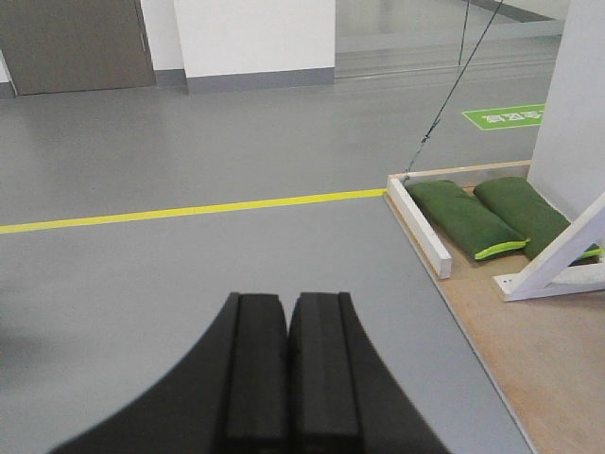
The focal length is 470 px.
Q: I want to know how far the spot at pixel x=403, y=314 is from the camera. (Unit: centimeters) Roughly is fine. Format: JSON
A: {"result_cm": 131}
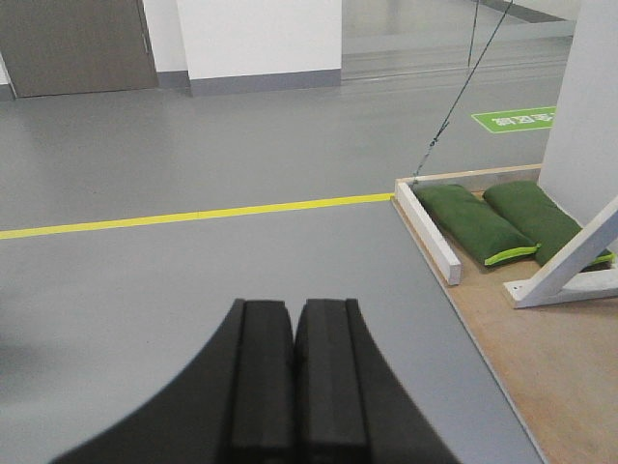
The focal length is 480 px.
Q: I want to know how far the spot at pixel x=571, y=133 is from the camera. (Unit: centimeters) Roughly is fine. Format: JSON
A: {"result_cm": 160}
